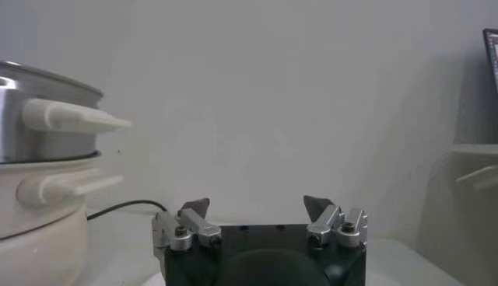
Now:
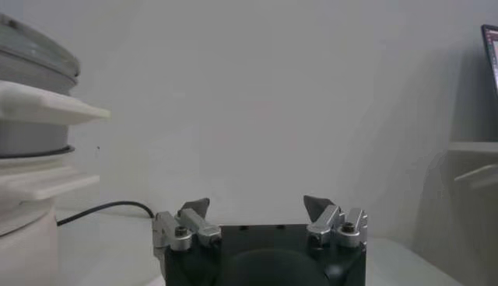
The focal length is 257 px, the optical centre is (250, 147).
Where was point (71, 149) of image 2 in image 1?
[99, 153]
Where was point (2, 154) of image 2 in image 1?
[48, 158]
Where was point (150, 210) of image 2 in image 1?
[165, 208]
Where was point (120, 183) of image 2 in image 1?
[137, 183]
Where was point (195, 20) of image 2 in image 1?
[205, 32]
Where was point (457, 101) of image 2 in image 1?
[459, 104]
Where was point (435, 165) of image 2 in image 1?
[437, 166]
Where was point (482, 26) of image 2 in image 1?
[484, 30]
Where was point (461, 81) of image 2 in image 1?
[462, 84]
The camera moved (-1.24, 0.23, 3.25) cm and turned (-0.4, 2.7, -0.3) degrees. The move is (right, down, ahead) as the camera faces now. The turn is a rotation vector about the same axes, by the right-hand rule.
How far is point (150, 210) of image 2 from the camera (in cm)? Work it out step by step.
In image 1: (165, 208)
Lens distortion: small
With the camera's turn undone = (165, 208) rotated by (0.4, -2.7, 0.3) degrees = (151, 207)
Parallax in y = 207 − 210 = -3 px, too small to triangulate
Depth by eye ≈ 50.6 cm
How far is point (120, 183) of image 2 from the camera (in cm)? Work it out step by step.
In image 1: (137, 183)
Lens distortion: small
With the camera's turn undone = (137, 183) rotated by (0.4, -2.7, 0.3) degrees = (122, 181)
Parallax in x = 122 − 120 = 2 px, too small to triangulate
Depth by eye ≈ 49.7 cm
